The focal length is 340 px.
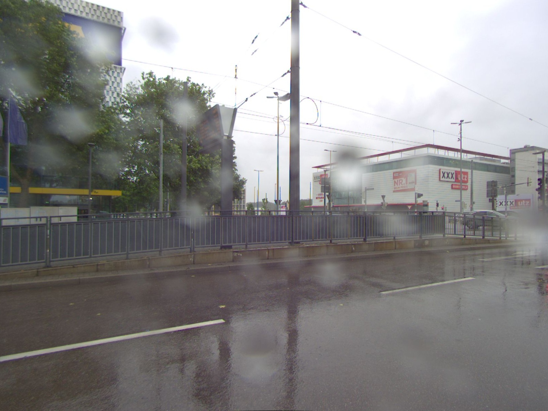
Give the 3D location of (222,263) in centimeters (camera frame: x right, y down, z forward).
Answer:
(-121, 130, 785)

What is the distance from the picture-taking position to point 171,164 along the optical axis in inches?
1496

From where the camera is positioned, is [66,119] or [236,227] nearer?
[236,227]

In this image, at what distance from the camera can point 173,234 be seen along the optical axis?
25.5ft

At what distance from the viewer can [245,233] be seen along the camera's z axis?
8.66 metres

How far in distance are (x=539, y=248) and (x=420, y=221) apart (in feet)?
34.1

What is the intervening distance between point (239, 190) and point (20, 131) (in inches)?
1438

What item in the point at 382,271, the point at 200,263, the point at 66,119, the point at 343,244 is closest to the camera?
the point at 200,263

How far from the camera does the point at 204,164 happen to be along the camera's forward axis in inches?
1453

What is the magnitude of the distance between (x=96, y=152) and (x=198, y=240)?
26.8 meters

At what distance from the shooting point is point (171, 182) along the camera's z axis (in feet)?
120

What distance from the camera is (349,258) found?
9.55m

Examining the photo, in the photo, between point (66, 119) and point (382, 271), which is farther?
point (66, 119)

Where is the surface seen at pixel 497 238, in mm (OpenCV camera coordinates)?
(9979, 1419, 15018)

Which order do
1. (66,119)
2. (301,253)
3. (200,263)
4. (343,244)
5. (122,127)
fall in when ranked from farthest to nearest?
(122,127)
(66,119)
(343,244)
(301,253)
(200,263)

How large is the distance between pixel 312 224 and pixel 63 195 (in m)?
51.0

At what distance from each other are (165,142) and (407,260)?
29.5 metres

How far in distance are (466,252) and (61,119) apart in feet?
103

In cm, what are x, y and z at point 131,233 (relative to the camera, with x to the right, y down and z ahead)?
(-310, 59, 734)

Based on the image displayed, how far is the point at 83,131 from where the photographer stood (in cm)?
2998

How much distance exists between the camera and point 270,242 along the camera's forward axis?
934 centimetres

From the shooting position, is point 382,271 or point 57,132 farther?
point 57,132

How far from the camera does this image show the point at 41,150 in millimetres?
34249
